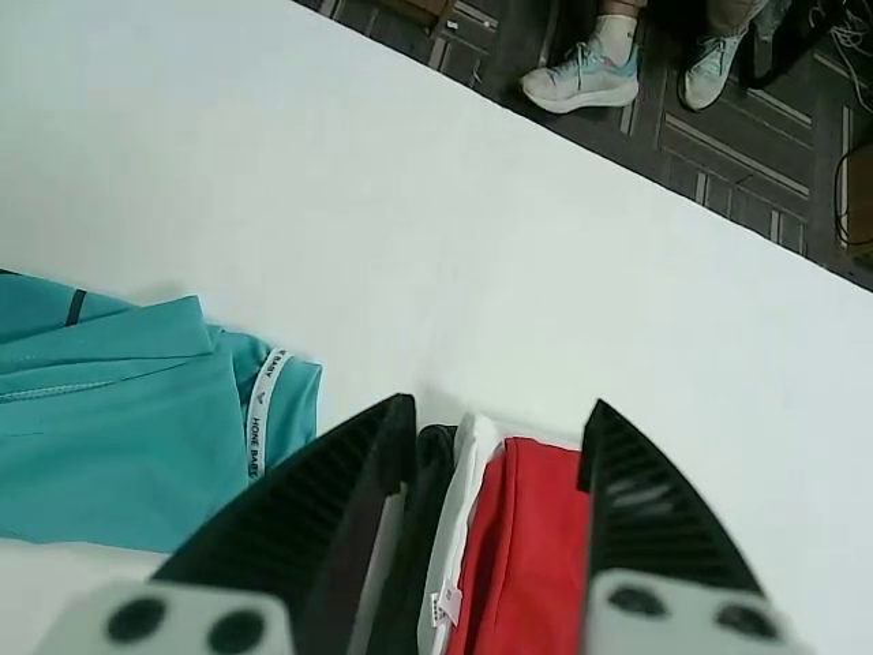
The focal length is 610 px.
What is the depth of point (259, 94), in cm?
36.0
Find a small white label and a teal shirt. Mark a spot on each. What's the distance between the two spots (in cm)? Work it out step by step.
Small white label: at (259, 403), depth ≈ 29.5 cm
Teal shirt: at (126, 449), depth ≈ 27.5 cm
Gap in the image plane ≈ 5.6 cm
Depth gap = 29.5 - 27.5 = 2.0 cm
Distance = √(gap in the image plane² + depth gap²) = √(5.6² + 2.0²) = 5.9 cm
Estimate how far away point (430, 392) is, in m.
0.35
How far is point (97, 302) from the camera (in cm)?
29.2
